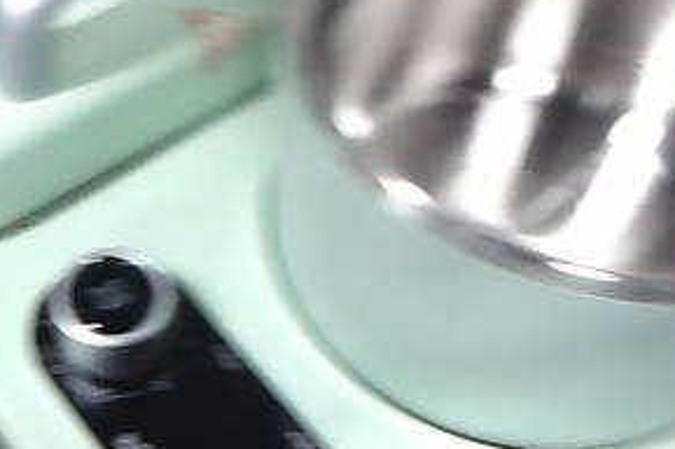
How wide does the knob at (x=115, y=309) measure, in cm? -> 3.4 cm.
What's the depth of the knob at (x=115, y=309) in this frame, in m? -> 0.291 m.
